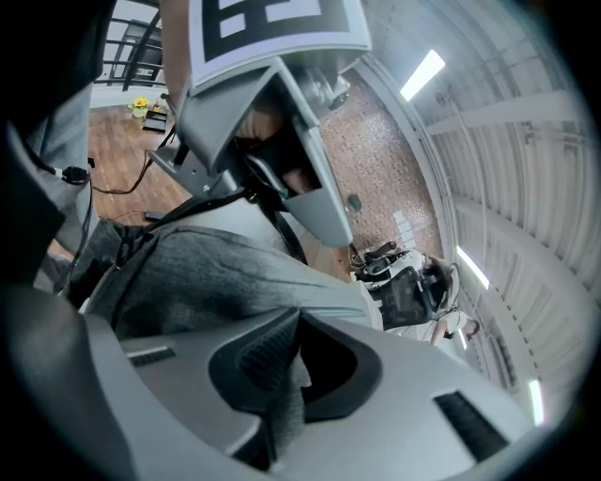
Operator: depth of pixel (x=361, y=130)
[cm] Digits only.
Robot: 237.9
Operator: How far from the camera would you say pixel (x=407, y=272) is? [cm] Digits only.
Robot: 102.3
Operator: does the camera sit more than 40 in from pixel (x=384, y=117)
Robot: yes
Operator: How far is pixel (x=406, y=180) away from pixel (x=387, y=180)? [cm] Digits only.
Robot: 42.8
